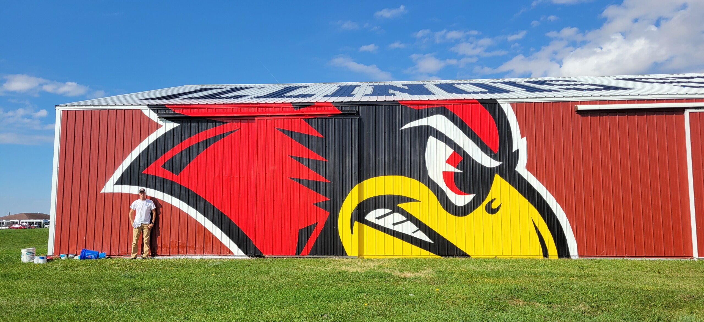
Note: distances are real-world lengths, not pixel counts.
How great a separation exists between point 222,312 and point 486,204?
22.0 ft

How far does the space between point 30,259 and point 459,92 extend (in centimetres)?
1132

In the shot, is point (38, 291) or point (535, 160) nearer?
point (38, 291)

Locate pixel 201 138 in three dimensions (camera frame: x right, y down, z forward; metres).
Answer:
(-3.72, -0.56, 10.43)

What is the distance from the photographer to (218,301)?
19.1 feet

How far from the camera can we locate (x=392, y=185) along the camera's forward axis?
395 inches

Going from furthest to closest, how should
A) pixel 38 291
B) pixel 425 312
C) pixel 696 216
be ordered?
pixel 696 216
pixel 38 291
pixel 425 312

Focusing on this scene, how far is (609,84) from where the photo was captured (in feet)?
41.7

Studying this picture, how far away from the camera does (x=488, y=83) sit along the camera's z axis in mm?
14312

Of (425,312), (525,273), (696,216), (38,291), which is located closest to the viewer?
(425,312)

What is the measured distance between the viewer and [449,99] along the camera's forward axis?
10.3 metres

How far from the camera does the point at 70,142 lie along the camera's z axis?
10.5 metres

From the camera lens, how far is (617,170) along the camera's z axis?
984 centimetres

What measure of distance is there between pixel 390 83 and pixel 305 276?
9968mm

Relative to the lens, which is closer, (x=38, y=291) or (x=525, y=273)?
(x=38, y=291)

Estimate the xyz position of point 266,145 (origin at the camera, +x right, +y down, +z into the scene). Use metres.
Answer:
(-2.08, -0.38, 10.33)

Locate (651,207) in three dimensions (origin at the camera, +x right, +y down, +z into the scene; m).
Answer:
(6.87, 1.07, 9.70)

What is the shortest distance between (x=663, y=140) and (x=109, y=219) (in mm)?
13277

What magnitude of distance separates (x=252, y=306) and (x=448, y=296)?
2706mm

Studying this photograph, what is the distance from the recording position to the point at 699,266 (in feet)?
27.9

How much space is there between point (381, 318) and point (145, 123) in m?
8.27

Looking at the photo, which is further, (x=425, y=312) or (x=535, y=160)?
(x=535, y=160)

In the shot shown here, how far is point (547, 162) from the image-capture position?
32.7 ft
